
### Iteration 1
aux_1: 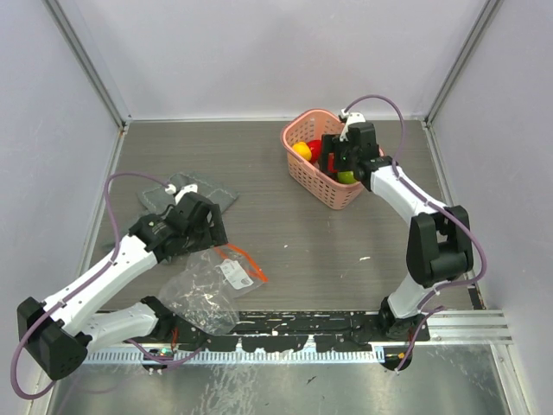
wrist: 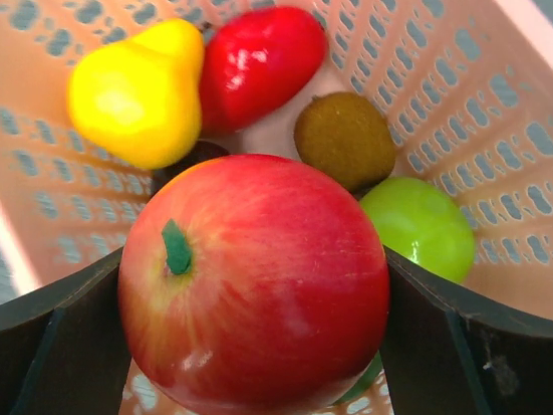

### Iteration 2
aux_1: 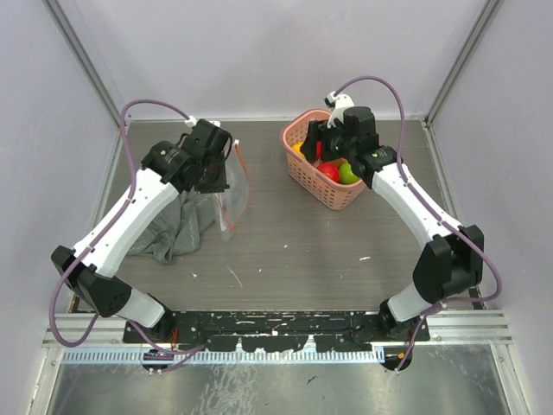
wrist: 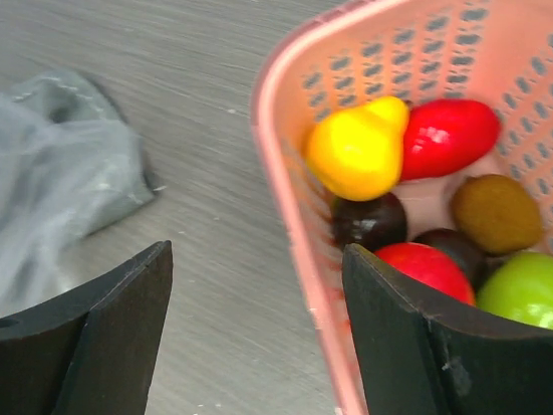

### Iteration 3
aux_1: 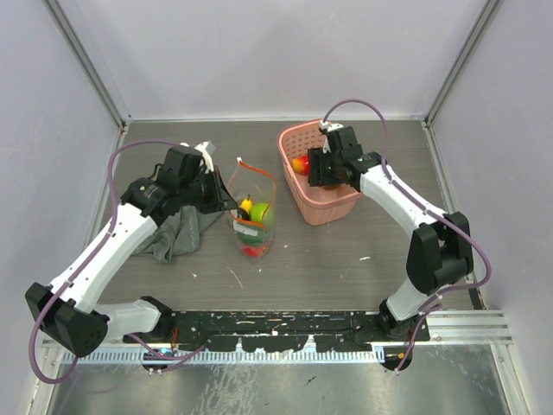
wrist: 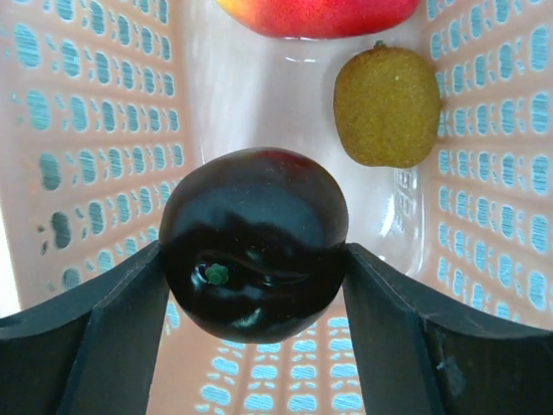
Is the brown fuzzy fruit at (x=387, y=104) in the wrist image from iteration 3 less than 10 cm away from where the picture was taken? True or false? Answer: false
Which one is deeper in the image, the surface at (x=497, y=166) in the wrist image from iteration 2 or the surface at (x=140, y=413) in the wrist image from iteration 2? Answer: The surface at (x=497, y=166) in the wrist image from iteration 2, by depth.
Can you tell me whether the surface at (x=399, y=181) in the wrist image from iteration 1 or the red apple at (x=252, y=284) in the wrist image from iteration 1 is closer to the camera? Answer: Pretty sure it's the red apple at (x=252, y=284) in the wrist image from iteration 1.
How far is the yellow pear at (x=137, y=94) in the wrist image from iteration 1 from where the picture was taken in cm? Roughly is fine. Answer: It's about 18 cm away.
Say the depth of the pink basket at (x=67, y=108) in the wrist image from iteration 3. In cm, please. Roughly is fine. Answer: Approximately 15 cm.
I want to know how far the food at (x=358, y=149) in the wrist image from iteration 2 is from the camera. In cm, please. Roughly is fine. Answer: Depth: 27 cm.
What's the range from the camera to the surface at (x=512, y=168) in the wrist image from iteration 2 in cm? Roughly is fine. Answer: Estimated at 32 cm.
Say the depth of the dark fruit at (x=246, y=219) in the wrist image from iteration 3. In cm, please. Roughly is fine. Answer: It's about 12 cm away.
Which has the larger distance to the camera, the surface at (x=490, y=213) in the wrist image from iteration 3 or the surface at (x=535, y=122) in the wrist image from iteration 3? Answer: That would be the surface at (x=490, y=213) in the wrist image from iteration 3.
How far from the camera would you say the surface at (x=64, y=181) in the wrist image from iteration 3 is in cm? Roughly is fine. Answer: I'd say 15 cm.
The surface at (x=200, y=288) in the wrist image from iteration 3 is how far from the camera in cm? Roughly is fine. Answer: That's 12 cm.
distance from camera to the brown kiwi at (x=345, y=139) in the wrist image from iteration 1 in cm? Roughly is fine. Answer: 24 cm.
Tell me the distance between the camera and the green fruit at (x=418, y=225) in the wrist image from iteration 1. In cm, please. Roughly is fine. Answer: Roughly 20 cm from the viewpoint.
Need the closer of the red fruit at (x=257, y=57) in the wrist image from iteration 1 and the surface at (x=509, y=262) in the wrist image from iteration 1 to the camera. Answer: The surface at (x=509, y=262) in the wrist image from iteration 1 is closest.
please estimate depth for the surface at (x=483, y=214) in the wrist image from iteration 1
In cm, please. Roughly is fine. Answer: 20 cm from the camera.
